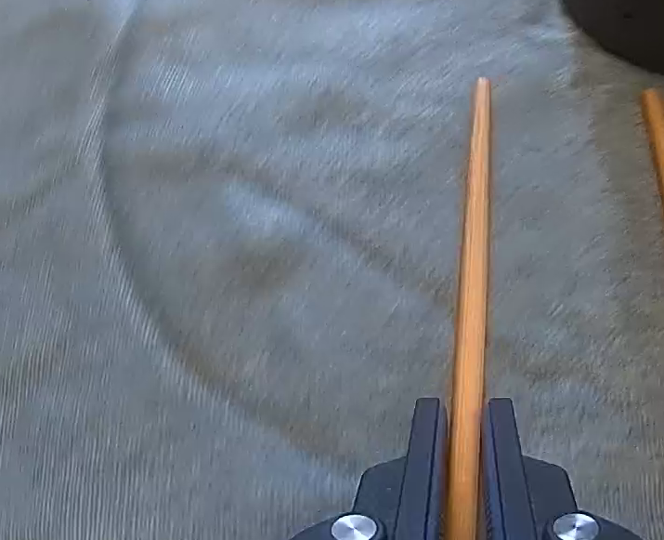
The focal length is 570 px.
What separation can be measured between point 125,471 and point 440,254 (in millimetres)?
97

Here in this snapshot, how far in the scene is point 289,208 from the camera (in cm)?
15.5

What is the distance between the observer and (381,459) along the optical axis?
0.125m

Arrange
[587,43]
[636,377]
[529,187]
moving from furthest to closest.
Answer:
1. [587,43]
2. [529,187]
3. [636,377]

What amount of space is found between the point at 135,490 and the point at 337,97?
12.4 cm

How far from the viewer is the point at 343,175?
158 millimetres

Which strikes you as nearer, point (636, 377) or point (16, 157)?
point (636, 377)

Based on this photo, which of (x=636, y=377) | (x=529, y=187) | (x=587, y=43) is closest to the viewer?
(x=636, y=377)

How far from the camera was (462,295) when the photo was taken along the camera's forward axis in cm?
13.9

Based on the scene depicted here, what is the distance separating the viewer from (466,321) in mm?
134

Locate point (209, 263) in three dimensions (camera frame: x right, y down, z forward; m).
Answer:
(-0.033, -0.002, 0.149)

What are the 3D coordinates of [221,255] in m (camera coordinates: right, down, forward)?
(-0.030, -0.004, 0.150)

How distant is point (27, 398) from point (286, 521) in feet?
0.253

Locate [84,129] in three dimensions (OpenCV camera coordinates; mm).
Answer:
(-84, -45, 173)

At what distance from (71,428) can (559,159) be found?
0.508ft

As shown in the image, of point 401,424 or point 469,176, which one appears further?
point 469,176

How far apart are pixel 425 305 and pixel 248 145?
7.1 cm

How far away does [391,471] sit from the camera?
98 millimetres

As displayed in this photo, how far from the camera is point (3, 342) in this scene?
0.471 feet

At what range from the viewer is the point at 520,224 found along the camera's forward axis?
5.82 inches

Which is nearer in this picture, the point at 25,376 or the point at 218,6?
the point at 25,376

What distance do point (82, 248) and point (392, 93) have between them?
104 millimetres

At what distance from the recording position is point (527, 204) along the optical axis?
150 millimetres
